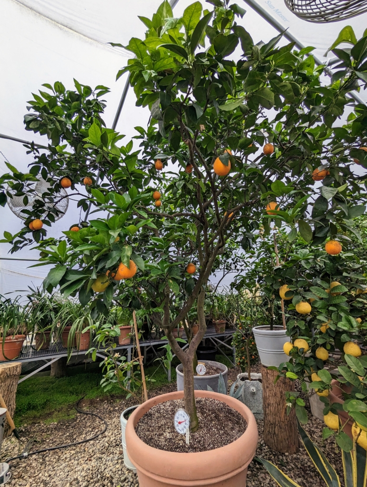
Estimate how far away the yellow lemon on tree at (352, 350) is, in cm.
92.2
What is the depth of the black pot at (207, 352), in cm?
306.6
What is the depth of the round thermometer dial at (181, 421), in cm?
94.5
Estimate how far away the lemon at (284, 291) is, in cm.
115.7
